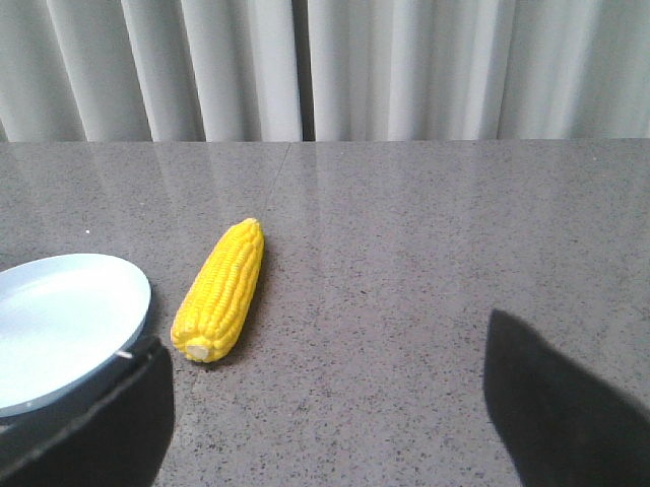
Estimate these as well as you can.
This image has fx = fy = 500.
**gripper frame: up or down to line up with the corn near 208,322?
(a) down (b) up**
(a)

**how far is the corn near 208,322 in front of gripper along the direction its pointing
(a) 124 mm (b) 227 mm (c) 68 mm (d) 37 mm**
(b)

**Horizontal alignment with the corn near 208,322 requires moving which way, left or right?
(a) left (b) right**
(a)

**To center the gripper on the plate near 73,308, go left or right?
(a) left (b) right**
(a)

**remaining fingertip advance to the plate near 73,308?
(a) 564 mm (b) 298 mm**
(b)

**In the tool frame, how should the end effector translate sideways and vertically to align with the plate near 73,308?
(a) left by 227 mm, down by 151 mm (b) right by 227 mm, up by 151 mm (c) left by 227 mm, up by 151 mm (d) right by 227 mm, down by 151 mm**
(a)

